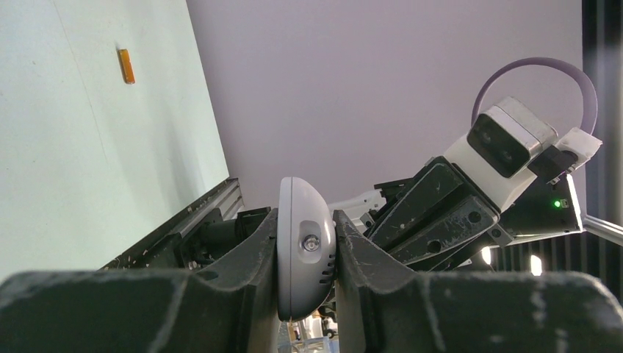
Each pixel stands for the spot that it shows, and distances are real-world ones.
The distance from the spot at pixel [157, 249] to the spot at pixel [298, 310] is 14.4 inches.
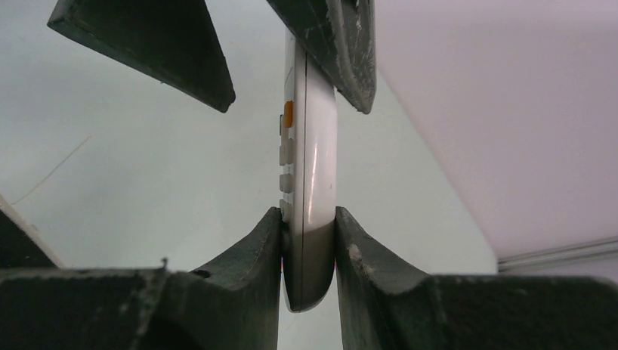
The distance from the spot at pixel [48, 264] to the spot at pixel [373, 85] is 9.8 inches.
